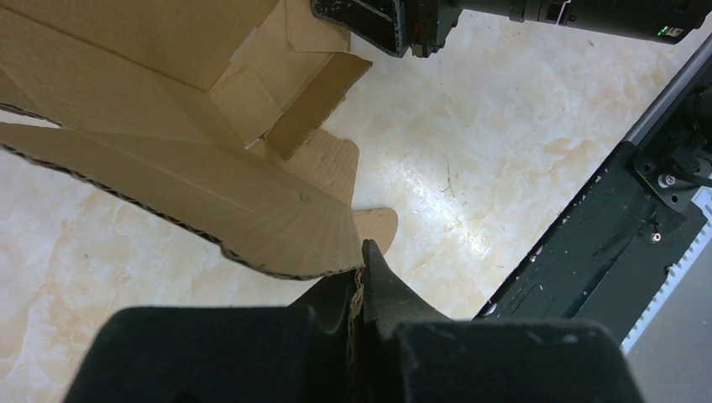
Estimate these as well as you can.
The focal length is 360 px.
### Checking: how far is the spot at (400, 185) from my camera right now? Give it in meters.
0.293 meters

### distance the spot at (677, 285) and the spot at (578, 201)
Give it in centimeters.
13.0 centimeters

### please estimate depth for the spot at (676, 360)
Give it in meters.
0.333 meters

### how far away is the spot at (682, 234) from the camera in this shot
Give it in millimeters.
340 millimeters

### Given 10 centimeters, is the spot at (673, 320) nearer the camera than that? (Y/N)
N

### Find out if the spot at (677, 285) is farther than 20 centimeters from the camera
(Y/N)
Y

